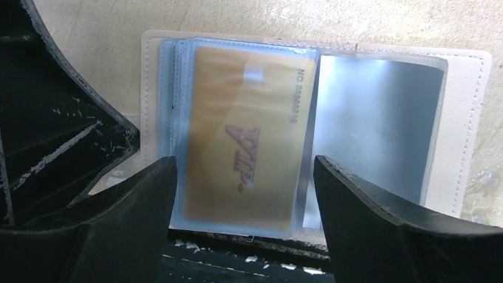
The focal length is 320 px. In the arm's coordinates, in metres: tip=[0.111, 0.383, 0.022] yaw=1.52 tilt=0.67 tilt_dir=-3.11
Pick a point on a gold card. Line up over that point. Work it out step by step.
Gold card: at (252, 86)
Where the gripper would land: (244, 165)
Error right in the image ≈ 0.004 m
Error up in the image ≈ 0.037 m
Image right, in the arm's axes = (cos(yaw), sin(yaw)) = (cos(1.52), sin(1.52)) = (0.051, 0.999)
Image up, in the arm's axes = (-sin(yaw), cos(yaw)) = (-0.999, 0.051)
Move = error right × image right + error up × image up = 0.004 × (0.051, 0.999) + 0.037 × (-0.999, 0.051) = (-0.037, 0.006) m
Target = tip + move = (0.111, 0.383) + (-0.037, 0.006) = (0.074, 0.389) m
Distance to move = √((-0.037)² + 0.006²) = 0.037 m
Lined up before moving (within 0.02 m)? 0.037 ≥ 0.02, so no
